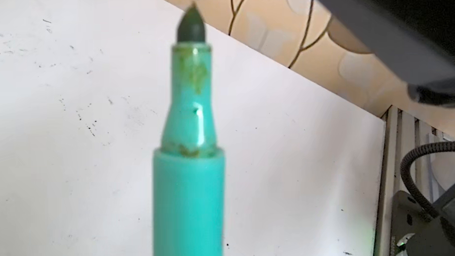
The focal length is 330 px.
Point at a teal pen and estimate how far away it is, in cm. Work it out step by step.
Pixel: (187, 158)
Edges: (153, 214), (222, 215)
Size in the image = √((222 − 153)² + (215 − 214)²) = 69 px
Actual size ≈ 1.3 cm
Depth = focal length × actual size ÷ size in the image = 330 × 1.3 ÷ 69 = 6.2 cm
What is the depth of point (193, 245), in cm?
6.1
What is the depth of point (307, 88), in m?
0.542
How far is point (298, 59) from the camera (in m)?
0.625
